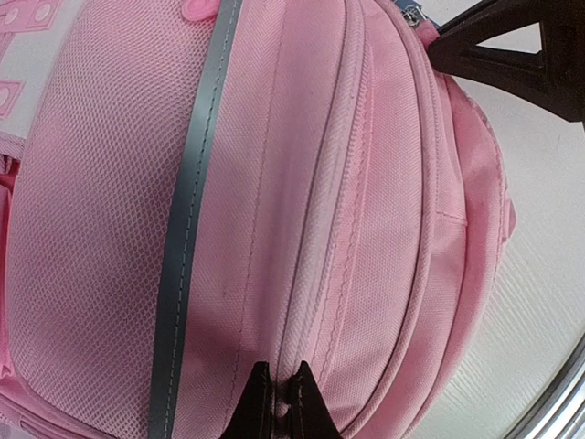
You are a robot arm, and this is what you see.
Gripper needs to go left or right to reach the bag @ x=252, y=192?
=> left
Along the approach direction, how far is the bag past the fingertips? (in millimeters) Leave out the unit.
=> 38
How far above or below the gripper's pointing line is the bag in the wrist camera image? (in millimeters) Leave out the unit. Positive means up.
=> 48
